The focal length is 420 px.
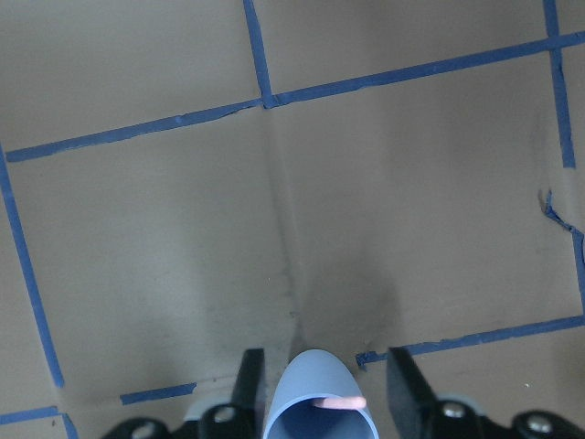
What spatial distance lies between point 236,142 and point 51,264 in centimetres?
20.3

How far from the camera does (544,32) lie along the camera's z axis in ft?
1.131

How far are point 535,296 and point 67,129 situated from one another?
43.4cm

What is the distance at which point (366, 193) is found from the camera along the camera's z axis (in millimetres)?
364

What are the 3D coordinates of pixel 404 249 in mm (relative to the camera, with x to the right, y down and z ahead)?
(93, 28, 368)

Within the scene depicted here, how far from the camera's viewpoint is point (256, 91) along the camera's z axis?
358mm

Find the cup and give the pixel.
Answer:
[315,406]

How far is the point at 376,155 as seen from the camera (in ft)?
1.182

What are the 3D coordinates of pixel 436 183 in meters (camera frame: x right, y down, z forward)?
(0.118, -0.028, 0.361)

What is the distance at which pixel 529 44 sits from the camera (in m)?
0.346

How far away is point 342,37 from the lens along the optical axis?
35.1 cm

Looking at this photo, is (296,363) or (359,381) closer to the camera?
(296,363)

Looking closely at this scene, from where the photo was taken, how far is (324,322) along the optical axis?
37.9 centimetres

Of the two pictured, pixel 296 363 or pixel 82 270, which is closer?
pixel 296 363

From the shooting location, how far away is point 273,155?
1.193 ft

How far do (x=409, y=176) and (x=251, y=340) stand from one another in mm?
202

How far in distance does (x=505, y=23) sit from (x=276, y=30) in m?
0.188
